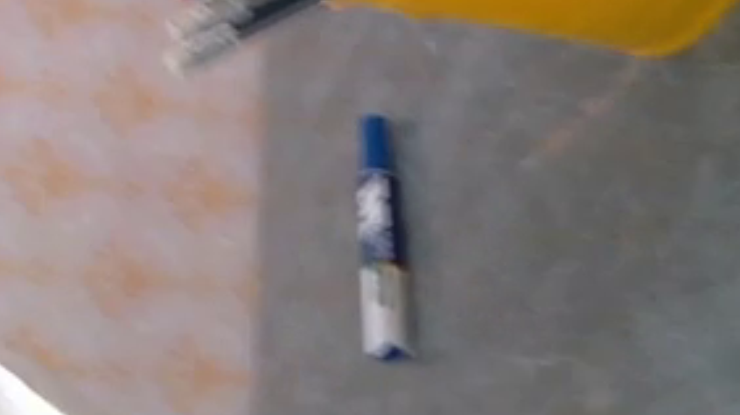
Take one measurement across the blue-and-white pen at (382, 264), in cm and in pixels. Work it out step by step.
True span ≈ 12.9 cm
Endpoints: (373, 114), (388, 360)
Span in pixels = √((388 − 373)² + (360 − 114)²) = 246 px
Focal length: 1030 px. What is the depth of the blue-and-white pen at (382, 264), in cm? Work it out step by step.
Depth = focal length × true span ÷ span in pixels = 1030 × 12.9 ÷ 246 = 54.0 cm
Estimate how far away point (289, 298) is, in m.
0.67
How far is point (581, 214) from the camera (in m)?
0.37
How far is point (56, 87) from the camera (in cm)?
80.2
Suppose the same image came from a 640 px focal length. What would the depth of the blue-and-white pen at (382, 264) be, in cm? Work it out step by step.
Depth = focal length × true span ÷ span in pixels = 640 × 12.9 ÷ 246 = 33.6 cm
